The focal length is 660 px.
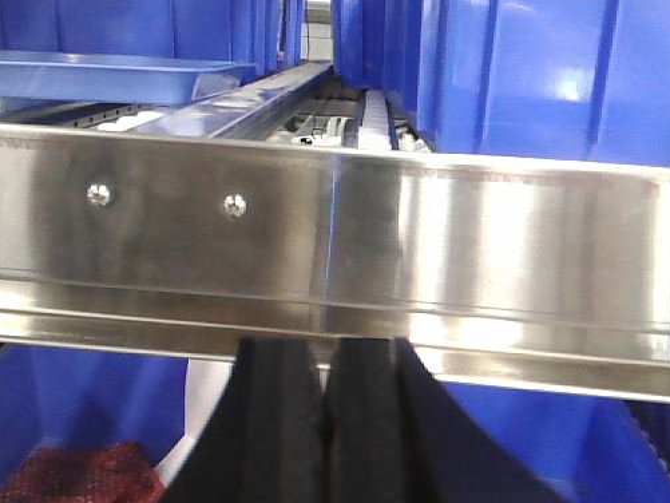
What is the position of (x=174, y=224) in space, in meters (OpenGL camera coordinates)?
(-0.065, 0.011, -0.267)

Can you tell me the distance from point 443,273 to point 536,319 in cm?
4.3

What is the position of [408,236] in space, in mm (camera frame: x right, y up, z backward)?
(29, 6, -264)

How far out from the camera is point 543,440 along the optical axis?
0.907m

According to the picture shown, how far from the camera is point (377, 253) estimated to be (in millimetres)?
266

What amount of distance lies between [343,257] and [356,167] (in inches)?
1.48

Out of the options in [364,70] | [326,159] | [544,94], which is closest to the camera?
[326,159]

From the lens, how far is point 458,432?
87 millimetres

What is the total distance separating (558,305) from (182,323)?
0.155 metres

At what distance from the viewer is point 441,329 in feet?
0.905

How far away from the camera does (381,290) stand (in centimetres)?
27.0

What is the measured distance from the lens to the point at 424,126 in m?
0.374

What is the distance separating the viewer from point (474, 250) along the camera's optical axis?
26.6cm

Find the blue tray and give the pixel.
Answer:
(64, 74)

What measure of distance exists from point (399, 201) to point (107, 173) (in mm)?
116

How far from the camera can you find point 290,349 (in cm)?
10.7

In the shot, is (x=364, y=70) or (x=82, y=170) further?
(x=364, y=70)

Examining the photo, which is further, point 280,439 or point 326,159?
point 326,159
